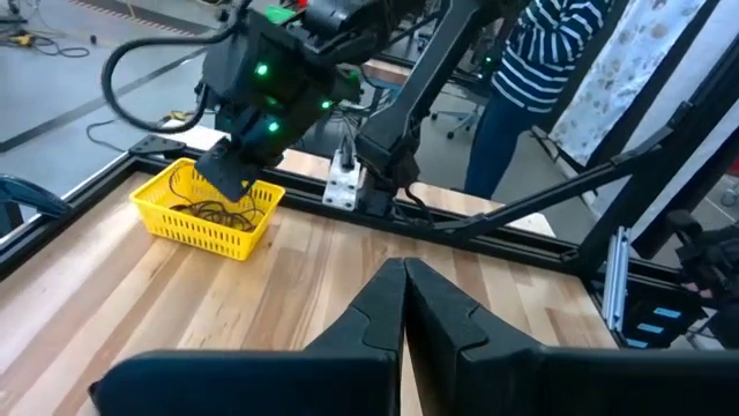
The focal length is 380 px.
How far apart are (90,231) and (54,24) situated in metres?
4.161

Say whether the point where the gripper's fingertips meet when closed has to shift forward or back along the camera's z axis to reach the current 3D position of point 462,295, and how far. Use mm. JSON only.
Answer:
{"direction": "back", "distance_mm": 30}

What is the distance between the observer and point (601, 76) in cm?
319.1

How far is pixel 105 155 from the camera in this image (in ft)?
6.655

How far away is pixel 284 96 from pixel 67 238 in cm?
31.4

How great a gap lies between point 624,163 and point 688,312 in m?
0.335

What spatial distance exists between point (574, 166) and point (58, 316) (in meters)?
3.702

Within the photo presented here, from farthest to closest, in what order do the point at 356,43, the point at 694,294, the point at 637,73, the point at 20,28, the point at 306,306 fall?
the point at 20,28
the point at 637,73
the point at 694,294
the point at 306,306
the point at 356,43

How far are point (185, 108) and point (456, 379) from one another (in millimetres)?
3090

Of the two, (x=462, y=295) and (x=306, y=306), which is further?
(x=306, y=306)

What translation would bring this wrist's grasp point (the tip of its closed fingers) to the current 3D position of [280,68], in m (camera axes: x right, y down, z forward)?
(-0.090, -0.143, 0.215)

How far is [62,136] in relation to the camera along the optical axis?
206.9 cm

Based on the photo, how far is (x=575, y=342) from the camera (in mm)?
496

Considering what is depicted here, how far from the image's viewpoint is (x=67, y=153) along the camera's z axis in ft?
6.447

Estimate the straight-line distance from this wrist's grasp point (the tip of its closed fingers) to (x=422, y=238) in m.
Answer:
0.493

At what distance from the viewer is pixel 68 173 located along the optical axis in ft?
6.042

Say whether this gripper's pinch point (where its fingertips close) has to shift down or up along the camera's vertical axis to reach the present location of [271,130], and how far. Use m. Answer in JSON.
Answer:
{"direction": "up", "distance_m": 0.100}

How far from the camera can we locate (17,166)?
5.878ft

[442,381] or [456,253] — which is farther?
[456,253]

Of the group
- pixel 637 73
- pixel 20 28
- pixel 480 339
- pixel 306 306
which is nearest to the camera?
pixel 480 339

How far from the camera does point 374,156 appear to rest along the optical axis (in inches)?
20.53

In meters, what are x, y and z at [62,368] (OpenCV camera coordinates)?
(-0.265, 0.134, 0.317)

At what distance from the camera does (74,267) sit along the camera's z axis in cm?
39.7

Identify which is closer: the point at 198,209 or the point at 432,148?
the point at 198,209

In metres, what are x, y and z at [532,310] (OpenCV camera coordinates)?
(0.228, 0.140, 0.527)

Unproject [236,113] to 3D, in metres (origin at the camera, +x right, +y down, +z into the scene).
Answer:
(-0.136, -0.097, 0.373)

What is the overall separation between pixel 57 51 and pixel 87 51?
0.197 meters
